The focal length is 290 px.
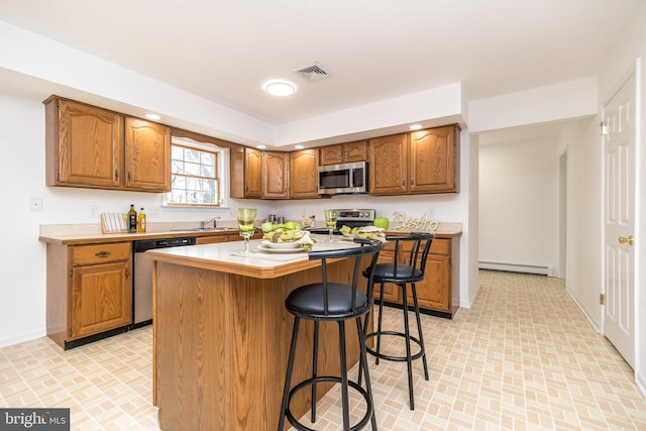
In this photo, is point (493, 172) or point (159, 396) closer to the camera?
point (159, 396)

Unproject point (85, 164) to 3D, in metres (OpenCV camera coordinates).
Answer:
(-2.14, -0.46, 2.61)

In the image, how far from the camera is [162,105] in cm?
293

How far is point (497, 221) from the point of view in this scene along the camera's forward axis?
5578mm

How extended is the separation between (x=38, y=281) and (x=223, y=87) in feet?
8.33

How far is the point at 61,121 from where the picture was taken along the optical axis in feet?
8.10

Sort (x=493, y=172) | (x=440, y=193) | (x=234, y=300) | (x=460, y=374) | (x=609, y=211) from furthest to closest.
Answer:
(x=493, y=172) → (x=440, y=193) → (x=609, y=211) → (x=460, y=374) → (x=234, y=300)

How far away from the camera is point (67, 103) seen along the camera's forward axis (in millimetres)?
2502

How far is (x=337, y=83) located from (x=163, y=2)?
1.63 m

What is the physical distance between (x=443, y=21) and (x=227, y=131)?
2627 mm

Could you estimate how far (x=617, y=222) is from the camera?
89.3 inches

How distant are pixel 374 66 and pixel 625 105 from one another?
192 cm

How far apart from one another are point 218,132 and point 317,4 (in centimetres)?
222

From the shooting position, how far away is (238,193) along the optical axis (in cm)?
425

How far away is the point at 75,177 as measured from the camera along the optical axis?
2557mm

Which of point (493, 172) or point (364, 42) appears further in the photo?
point (493, 172)

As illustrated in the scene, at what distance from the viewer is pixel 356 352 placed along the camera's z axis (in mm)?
2164

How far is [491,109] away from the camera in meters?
3.41

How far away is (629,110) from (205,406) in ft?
10.7

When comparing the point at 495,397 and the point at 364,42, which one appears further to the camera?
the point at 364,42

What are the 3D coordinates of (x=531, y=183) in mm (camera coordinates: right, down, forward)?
(3754, -582, 5211)

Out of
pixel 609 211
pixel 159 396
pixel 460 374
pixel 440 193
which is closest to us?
pixel 159 396

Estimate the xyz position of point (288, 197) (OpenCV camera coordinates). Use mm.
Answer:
(-558, -291, 4633)
